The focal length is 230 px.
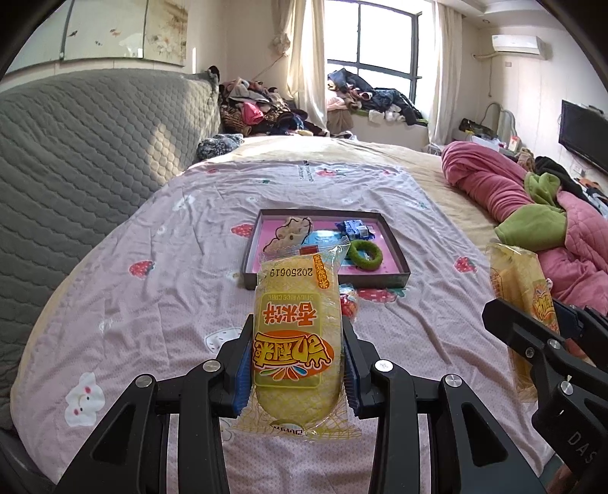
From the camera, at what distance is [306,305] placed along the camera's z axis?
10.2cm

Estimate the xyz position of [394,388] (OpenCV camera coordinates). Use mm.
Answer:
(31, 43, 66)

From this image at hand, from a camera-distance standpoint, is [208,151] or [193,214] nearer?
[193,214]

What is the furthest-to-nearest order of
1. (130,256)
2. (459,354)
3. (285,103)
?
1. (285,103)
2. (130,256)
3. (459,354)

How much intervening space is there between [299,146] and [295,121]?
692 millimetres

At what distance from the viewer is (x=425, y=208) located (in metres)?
0.666

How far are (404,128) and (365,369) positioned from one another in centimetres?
320.2

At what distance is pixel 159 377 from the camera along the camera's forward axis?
0.247 metres

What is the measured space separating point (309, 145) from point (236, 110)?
82.8 cm

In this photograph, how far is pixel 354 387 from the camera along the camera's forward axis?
0.074 metres

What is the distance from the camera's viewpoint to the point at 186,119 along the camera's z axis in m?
1.001

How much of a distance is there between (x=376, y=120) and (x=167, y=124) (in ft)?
8.073

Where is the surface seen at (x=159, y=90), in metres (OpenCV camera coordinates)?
(-0.670, -0.809, 0.743)

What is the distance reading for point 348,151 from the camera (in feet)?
4.054

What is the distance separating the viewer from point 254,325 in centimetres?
10.1

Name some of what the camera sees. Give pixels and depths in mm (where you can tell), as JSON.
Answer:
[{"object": "yellow rice-cake packet", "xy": [296, 334], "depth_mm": 94}, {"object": "red sweet", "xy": [348, 304], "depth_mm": 318}, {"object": "blue wrapper", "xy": [355, 230], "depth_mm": 507}, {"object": "tray", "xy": [395, 243], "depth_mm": 471}, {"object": "bed", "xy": [151, 304], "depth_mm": 345}, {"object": "green ring", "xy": [365, 257]}]

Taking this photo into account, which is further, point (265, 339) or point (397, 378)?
point (265, 339)

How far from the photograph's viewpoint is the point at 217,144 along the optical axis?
1154mm
